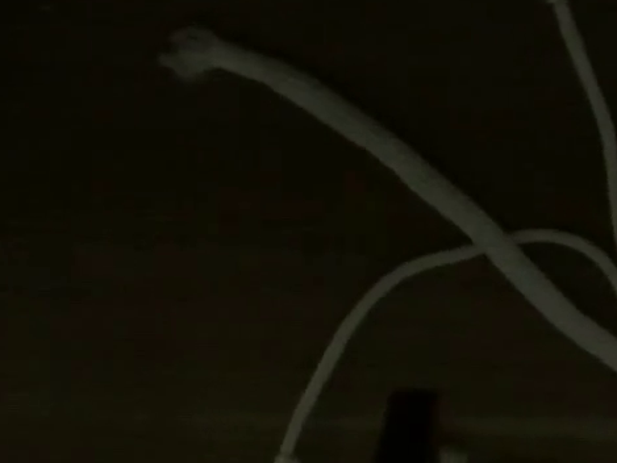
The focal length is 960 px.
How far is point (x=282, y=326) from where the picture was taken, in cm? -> About 47.0 cm.
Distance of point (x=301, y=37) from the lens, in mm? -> About 431 mm.
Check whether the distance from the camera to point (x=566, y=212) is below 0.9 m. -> Yep.
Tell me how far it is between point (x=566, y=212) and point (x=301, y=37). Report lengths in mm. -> About 139 mm.
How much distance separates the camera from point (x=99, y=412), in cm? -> About 49.9 cm.
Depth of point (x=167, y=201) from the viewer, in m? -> About 0.463 m.
